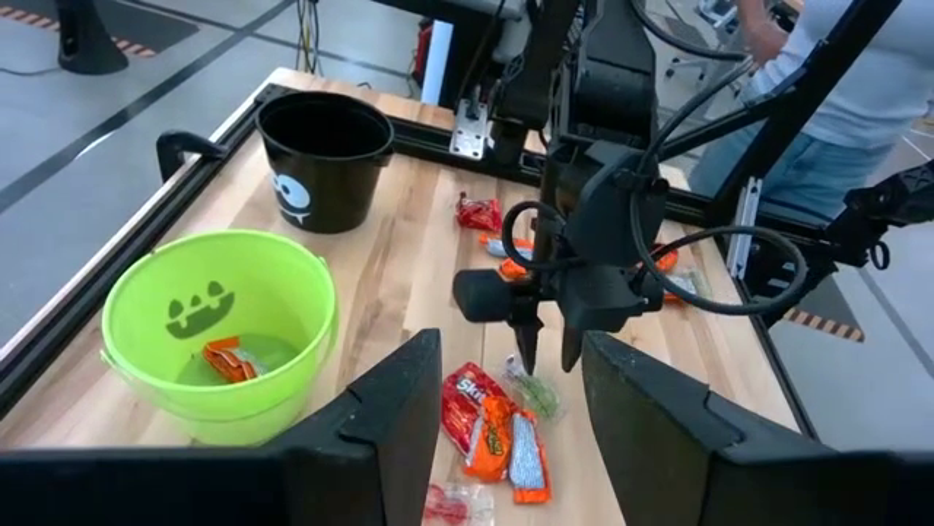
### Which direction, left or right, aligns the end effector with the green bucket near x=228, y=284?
Left

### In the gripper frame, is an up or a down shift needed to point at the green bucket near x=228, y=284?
Down

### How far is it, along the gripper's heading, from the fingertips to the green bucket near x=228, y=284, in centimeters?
27.8 cm

